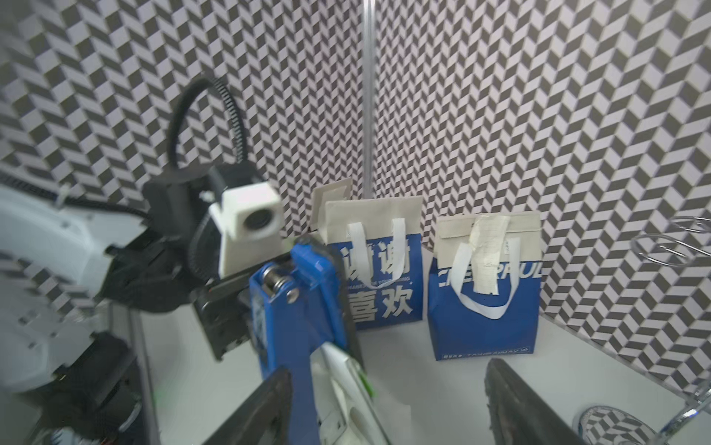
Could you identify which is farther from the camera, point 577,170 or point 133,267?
point 577,170

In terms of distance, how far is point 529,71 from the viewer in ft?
1.575

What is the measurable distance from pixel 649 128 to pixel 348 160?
701mm

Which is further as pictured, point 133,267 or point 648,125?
point 648,125

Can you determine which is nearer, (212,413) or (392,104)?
(212,413)

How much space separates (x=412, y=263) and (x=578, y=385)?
376 mm

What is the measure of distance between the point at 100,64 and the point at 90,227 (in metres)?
0.423

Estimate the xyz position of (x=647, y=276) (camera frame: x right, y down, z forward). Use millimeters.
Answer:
(498, 77, 444)

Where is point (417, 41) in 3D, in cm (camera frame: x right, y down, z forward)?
(12.1, -45.0, 63.4)

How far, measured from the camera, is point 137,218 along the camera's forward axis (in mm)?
239

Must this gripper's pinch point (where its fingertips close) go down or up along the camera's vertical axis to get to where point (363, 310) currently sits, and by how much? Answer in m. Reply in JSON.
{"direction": "down", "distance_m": 0.101}

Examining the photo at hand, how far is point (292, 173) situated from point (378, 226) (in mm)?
414

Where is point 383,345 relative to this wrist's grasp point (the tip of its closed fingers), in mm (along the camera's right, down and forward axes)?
(23, 172, 420)

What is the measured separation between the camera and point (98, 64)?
43.6 cm

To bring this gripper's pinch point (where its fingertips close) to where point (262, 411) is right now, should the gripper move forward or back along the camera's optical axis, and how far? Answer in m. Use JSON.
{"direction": "back", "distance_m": 0.024}

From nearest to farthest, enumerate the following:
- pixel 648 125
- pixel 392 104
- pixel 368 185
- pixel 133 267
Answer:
pixel 133 267 → pixel 648 125 → pixel 392 104 → pixel 368 185

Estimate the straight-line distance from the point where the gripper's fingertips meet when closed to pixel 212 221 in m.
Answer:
0.170

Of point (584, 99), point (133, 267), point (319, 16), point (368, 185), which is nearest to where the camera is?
point (133, 267)

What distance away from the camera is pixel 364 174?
0.911 meters

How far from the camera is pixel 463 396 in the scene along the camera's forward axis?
1.456 ft

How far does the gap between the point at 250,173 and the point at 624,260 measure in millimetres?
634

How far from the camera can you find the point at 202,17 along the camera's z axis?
0.493 meters

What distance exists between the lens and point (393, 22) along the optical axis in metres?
0.671

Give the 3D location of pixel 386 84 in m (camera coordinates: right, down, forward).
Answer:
(0.050, -0.413, 0.753)

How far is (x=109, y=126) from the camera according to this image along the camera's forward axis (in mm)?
471

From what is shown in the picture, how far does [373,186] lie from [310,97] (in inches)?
13.97

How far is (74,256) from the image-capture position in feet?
0.651
